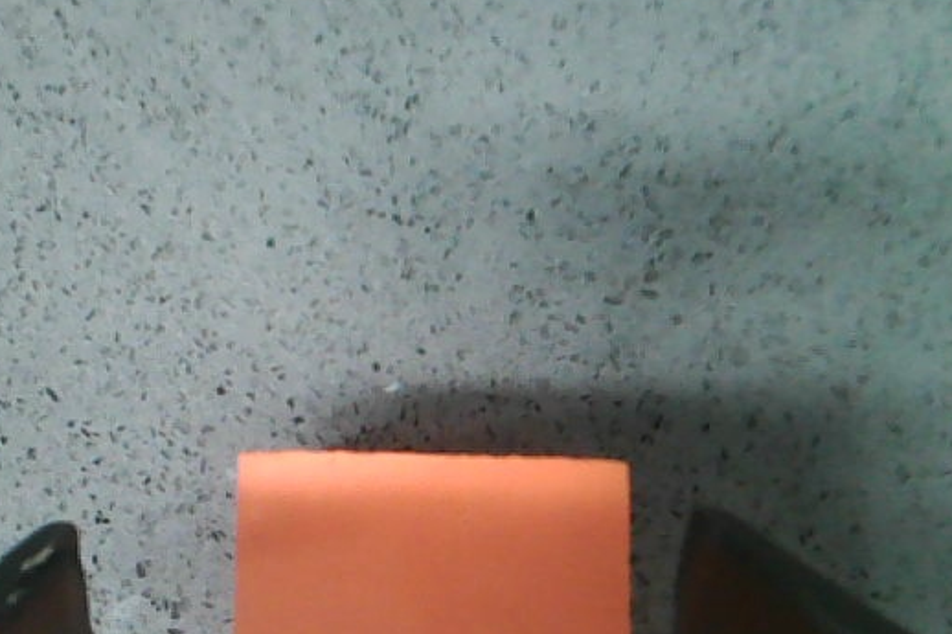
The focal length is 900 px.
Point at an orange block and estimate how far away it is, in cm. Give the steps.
Location: (432, 601)
Edge pixels: (236, 625), (629, 625)
Span in the image = 629 - 236 = 393 px
Actual span ≈ 5.7 cm
Distance from the camera = focal length · actual span / span in the image = 900 · 5.7 / 393 = 13.1 cm
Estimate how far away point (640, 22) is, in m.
0.217
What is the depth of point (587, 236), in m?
0.207
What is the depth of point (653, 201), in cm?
20.8
